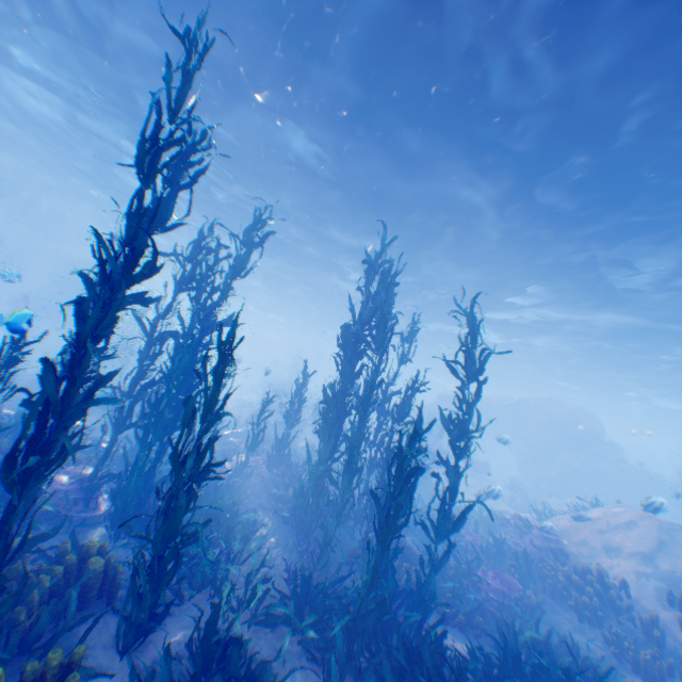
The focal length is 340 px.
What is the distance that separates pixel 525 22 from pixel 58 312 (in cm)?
3483

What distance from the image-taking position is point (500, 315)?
76.5 ft

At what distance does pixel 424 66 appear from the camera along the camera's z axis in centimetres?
853

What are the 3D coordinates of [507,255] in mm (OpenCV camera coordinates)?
(7699, -3960, 15742)

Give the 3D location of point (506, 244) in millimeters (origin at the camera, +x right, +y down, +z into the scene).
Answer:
(7262, -4227, 14945)

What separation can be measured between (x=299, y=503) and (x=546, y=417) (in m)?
28.4

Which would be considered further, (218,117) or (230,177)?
(230,177)

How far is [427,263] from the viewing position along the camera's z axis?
18906 mm

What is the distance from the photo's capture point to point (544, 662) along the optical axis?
18.6 feet

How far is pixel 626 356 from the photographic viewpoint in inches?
938

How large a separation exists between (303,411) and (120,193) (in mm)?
27470

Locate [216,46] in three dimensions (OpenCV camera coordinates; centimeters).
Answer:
(-352, -835, 966)

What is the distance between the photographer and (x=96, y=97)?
13359mm

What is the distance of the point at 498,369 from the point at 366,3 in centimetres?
3817

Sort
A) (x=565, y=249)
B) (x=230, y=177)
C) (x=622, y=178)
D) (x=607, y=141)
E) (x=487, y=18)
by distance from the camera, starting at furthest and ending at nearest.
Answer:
(x=230, y=177) > (x=565, y=249) > (x=622, y=178) > (x=607, y=141) > (x=487, y=18)

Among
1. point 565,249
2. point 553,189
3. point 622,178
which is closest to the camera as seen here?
point 622,178

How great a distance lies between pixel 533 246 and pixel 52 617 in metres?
17.5

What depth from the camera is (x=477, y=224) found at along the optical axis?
1414 centimetres

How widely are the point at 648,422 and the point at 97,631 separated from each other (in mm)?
59177

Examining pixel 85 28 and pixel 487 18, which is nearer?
pixel 487 18

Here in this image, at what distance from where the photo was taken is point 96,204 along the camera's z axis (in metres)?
25.0

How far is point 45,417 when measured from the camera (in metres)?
4.08

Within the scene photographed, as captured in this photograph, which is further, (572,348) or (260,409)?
(572,348)
